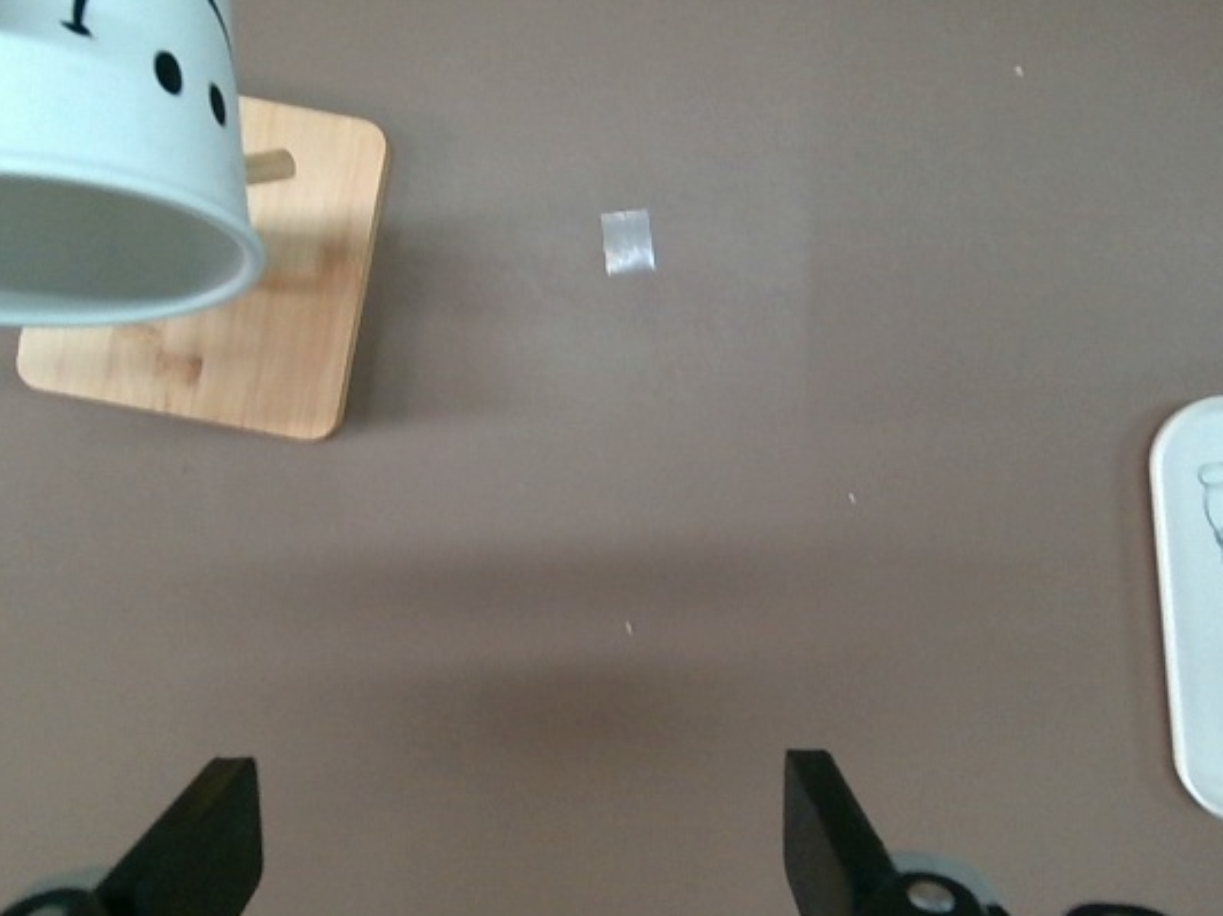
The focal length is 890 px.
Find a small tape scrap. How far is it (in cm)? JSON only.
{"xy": [625, 230], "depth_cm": 45.0}
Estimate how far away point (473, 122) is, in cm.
44.7
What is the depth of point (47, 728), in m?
0.454
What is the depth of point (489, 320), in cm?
45.0
